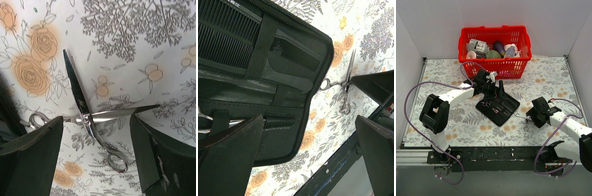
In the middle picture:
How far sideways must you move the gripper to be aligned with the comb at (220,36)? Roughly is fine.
Left 9 centimetres
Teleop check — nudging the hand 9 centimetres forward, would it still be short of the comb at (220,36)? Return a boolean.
False
